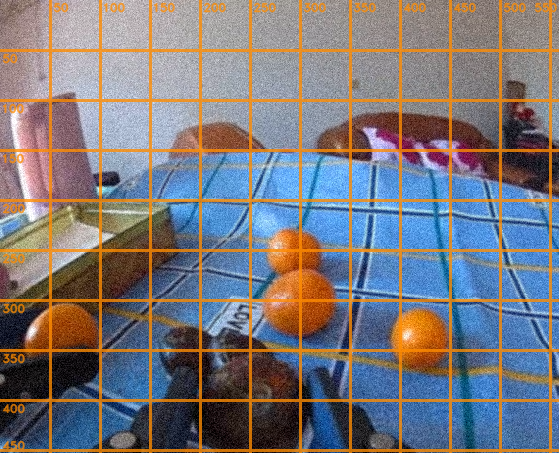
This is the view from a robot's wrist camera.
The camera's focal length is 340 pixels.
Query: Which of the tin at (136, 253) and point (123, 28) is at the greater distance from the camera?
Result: Point (123, 28) is the farther one.
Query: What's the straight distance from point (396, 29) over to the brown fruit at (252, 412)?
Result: Roughly 3.51 metres in a straight line.
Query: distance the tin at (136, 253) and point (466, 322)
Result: 0.28 metres or so.
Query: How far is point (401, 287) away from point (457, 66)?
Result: I get 3.83 metres.
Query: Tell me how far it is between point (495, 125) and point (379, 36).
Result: I get 1.90 metres.
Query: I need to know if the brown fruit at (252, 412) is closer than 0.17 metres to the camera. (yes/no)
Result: yes
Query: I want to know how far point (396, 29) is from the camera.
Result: Close to 2.72 metres.
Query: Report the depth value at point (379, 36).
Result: Roughly 2.70 metres from the viewpoint.
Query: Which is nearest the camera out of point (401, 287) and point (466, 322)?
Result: Point (466, 322) is in front.
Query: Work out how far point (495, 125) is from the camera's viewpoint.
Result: About 3.41 metres.
